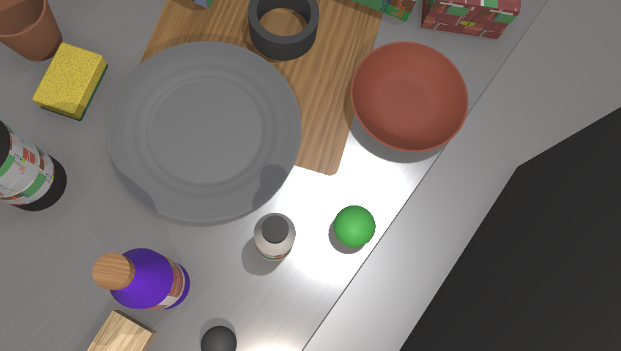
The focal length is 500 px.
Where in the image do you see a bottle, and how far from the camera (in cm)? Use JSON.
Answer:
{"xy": [274, 236], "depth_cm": 54.9}

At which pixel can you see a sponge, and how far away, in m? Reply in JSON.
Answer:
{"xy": [70, 81], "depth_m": 0.666}

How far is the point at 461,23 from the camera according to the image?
2.437 feet

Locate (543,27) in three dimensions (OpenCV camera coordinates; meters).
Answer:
(0.802, -0.512, 1.734)

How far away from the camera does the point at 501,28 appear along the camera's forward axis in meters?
0.741

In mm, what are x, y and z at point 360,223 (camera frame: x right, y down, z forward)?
(62, 60, 624)

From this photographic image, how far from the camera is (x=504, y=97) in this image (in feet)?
5.419

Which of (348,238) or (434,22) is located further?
(434,22)

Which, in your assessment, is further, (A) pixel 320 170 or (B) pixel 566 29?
(B) pixel 566 29

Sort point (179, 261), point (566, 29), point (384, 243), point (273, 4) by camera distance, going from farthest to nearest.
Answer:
1. point (566, 29)
2. point (384, 243)
3. point (273, 4)
4. point (179, 261)

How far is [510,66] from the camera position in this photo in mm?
1684

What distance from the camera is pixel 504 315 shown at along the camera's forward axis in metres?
0.945

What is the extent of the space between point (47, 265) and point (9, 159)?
0.569ft

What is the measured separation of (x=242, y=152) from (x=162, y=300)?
0.783ft

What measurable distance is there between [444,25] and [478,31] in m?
0.053

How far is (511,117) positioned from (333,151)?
113.2 centimetres

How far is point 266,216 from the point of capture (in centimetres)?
58.5

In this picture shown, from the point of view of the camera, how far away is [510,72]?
5.505 ft

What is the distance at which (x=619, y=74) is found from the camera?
1.710 m

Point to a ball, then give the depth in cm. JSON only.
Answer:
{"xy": [354, 226], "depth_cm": 62.3}
